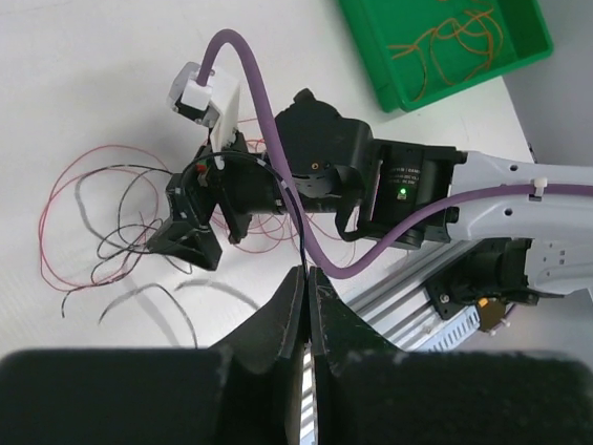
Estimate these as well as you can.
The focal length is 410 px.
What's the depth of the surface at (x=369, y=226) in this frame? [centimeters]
33 centimeters.
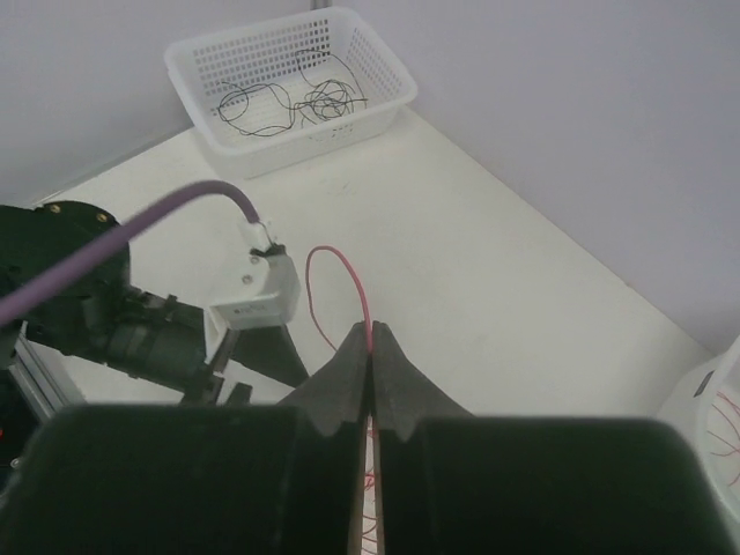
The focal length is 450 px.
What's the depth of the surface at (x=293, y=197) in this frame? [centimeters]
73 centimeters.
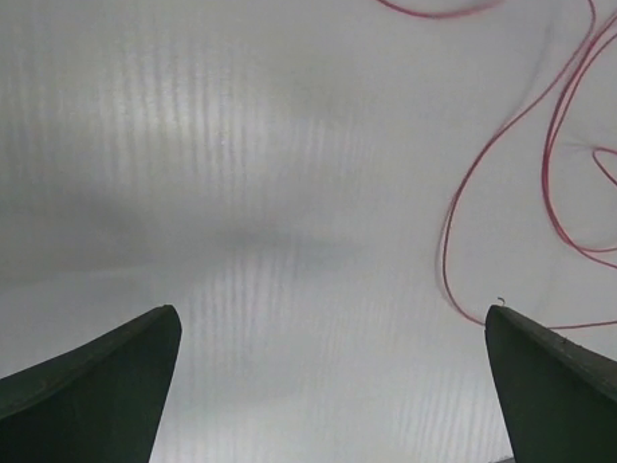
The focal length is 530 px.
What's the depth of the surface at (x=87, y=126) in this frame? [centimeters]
15 centimeters.
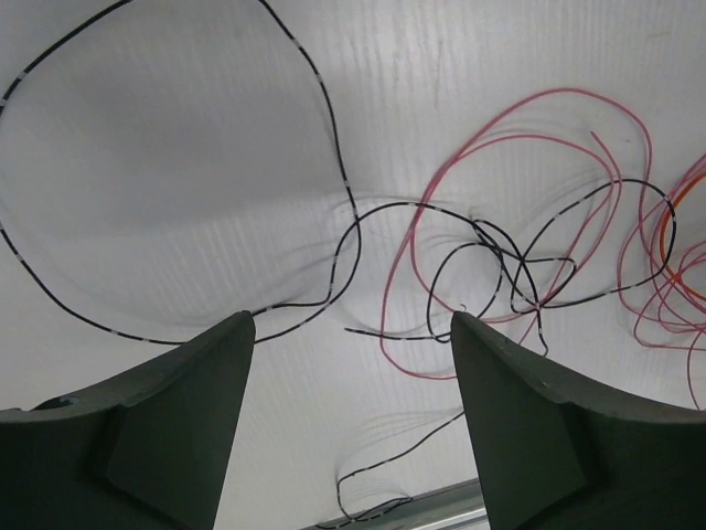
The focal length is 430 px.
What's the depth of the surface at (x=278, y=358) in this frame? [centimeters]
23 centimeters.
